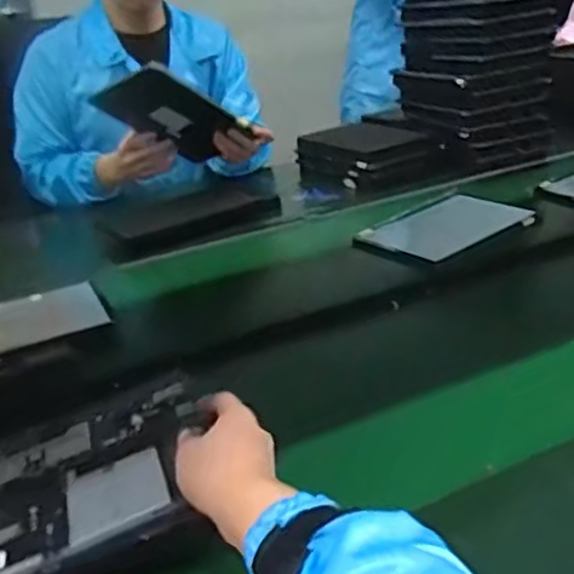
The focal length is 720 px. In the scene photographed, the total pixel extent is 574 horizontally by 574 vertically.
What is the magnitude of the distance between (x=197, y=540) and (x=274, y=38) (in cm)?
150.1

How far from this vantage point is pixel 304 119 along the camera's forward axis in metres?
2.00

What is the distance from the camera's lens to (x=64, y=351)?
2.871 ft

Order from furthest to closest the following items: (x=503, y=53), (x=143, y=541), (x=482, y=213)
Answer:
(x=503, y=53) → (x=482, y=213) → (x=143, y=541)

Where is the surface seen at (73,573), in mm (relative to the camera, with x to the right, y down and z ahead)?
(-147, 196, 497)

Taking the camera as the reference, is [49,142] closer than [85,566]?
No

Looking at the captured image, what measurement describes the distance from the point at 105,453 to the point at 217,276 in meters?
0.56

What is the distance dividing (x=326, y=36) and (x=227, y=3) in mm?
404

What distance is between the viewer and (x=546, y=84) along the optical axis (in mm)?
1309

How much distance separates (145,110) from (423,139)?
1.626 feet

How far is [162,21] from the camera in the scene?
4.702ft

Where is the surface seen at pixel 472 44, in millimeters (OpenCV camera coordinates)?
(328, -428, 1265)

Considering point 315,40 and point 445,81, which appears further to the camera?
point 315,40

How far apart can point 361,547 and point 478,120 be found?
1085 millimetres

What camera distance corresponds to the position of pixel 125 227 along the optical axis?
4.765ft

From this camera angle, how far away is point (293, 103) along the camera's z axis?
6.366 feet

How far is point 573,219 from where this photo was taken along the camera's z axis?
1142 millimetres

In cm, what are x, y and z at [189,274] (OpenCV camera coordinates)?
(-14.4, -1.9, 107.1)

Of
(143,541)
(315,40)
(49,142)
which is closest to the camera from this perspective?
(143,541)

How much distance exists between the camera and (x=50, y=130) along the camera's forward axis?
140.0cm

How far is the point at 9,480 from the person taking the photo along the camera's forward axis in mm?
586

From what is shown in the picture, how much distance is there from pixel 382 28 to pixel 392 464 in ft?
5.37

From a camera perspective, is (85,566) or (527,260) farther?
(527,260)
